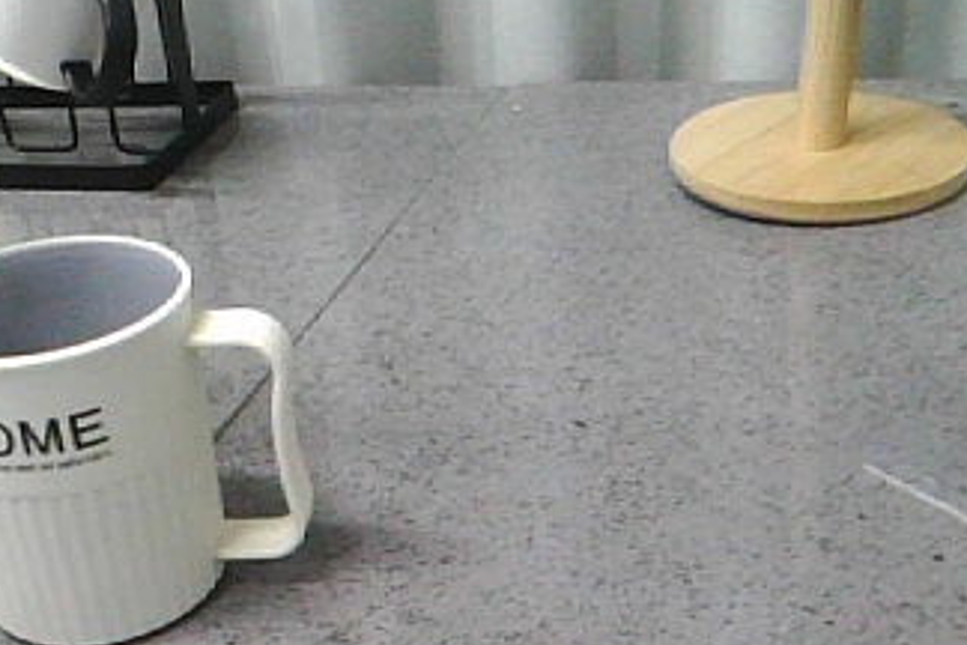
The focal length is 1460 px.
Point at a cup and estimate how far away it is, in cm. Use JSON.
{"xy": [31, 440], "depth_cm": 35.9}
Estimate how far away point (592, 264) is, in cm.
58.4
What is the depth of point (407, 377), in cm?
52.6
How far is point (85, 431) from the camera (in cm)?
36.1
